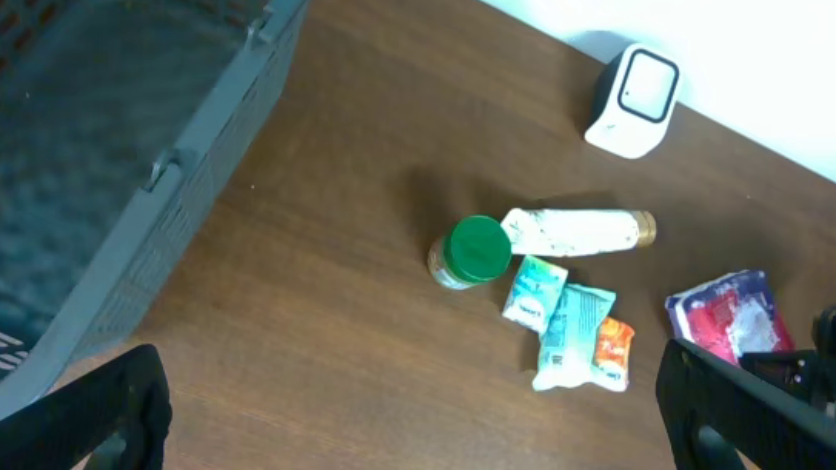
For the jar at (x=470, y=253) versus the white barcode scanner, the bigger one in real life is the white barcode scanner.
In image terms, the vertical direction the packet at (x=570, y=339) must move to reach the jar is up.
To place the jar at the white barcode scanner, the robot would have to move it horizontally to the right in the image.
camera-frame move from the packet at (x=570, y=339) to the white barcode scanner at (x=638, y=85): 11.8 cm right, 29.8 cm up and 10.0 cm forward
